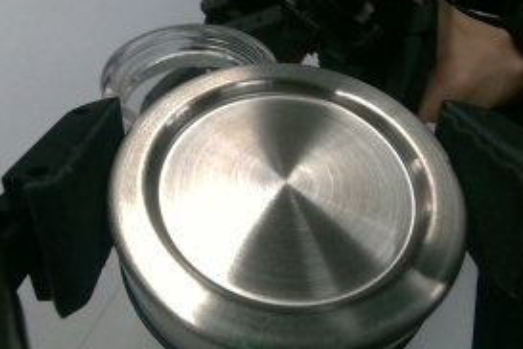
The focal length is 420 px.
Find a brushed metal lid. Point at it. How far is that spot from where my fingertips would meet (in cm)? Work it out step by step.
Where the fingertips would meet: pixel (271, 147), depth ≈ 10.8 cm
Brushed metal lid: pixel (288, 208), depth ≈ 8.5 cm
Forward = object depth - fingertip depth = 8.5 - 10.8 = -2.3 cm
Right of the fingertips ≈ 0.2 cm
Down from the fingertips ≈ 1.3 cm
Distance = sqrt(forward^2 + right^2 + down^2) = sqrt((-2.3)^2 + 0.2^2 + 1.3^2) = 2.6 cm
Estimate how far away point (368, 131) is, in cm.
9.8
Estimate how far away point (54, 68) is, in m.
0.359
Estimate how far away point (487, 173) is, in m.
0.086
